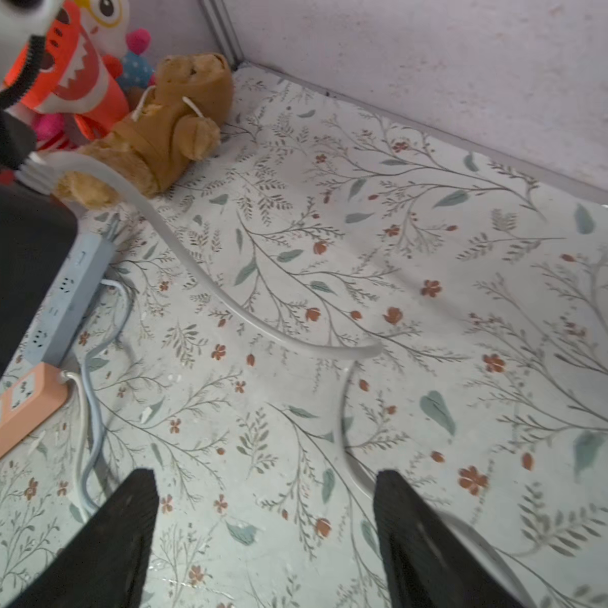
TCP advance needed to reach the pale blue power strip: 0.34 m.
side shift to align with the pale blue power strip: 0.25 m left.
